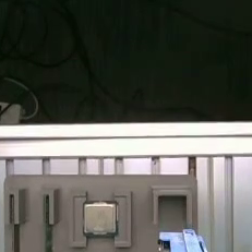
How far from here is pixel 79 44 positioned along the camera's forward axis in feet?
4.425

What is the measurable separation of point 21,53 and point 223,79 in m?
0.618

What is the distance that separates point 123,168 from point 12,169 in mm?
122

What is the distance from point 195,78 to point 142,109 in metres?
0.189

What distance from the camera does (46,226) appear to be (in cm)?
44.7

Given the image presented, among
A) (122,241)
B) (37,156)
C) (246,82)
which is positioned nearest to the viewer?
(122,241)

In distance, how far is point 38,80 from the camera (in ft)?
4.432

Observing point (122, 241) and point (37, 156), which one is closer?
point (122, 241)

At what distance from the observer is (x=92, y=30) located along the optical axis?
134.8 centimetres

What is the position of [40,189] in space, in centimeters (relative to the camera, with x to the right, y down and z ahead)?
(-9.0, 6.8, 46.7)

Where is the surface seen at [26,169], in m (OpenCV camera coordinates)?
(-0.108, 0.048, 0.480)

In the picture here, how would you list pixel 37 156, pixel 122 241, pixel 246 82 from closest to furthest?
pixel 122 241, pixel 37 156, pixel 246 82

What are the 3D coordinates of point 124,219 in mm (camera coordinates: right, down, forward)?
(-1, 99, 451)

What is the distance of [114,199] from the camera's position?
456 mm

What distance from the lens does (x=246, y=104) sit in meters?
1.303

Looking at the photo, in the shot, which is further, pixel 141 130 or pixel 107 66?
pixel 107 66

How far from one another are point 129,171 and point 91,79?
0.894m

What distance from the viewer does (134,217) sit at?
0.458 metres

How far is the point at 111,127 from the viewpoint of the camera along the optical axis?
47.7 cm

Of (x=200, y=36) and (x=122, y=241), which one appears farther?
(x=200, y=36)

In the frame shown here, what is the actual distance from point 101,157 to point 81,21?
949 mm

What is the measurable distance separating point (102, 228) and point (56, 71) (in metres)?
0.956

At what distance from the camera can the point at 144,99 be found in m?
1.322
